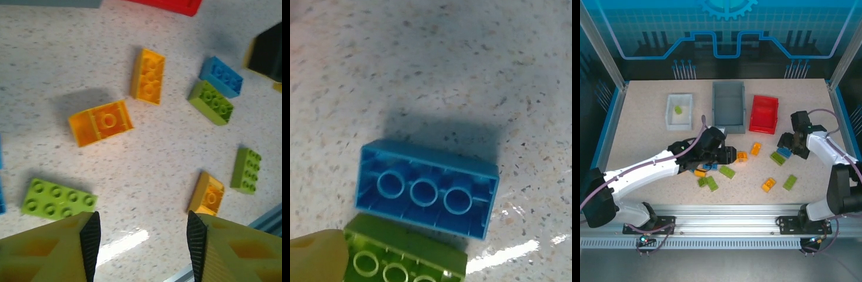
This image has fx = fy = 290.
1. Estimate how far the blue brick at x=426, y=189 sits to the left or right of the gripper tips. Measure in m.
0.015 m left
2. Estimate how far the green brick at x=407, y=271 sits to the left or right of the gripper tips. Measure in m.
0.025 m left
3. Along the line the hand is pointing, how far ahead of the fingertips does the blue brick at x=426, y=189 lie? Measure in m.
0.042 m
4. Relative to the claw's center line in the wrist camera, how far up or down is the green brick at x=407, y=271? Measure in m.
0.048 m down
